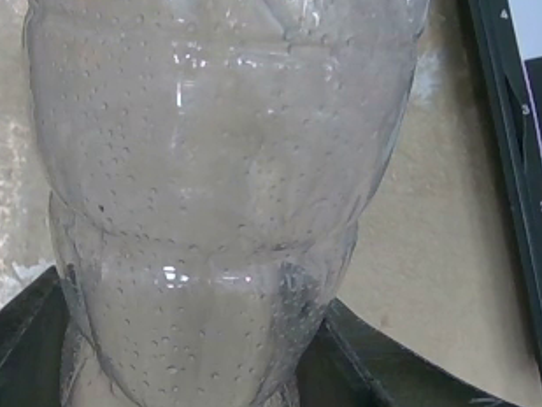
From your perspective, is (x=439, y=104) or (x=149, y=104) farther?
(x=439, y=104)

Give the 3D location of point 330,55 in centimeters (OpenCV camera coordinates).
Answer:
(0.7, -1.7, 8.0)

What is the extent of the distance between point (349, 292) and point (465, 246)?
49 millimetres

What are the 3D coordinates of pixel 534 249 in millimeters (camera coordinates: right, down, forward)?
(93, 17, 260)

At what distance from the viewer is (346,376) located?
0.09 m

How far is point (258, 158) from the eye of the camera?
8.2cm

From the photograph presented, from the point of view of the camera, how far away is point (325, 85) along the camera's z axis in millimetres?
81

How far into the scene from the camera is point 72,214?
0.287 feet

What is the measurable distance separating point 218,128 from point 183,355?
1.19 inches

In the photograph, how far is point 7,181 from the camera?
0.25m

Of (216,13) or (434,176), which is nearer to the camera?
(216,13)

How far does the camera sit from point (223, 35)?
0.08 m

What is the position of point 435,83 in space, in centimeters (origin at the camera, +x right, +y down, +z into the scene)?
(6.3, -4.7, 27.7)

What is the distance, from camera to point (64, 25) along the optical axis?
0.260 feet

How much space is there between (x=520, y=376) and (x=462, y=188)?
76 millimetres

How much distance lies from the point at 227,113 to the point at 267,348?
0.03 m

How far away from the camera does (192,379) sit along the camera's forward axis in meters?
0.09

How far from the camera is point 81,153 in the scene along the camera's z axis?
83 millimetres

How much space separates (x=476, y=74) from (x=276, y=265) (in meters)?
0.21

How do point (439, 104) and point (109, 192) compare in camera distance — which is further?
point (439, 104)
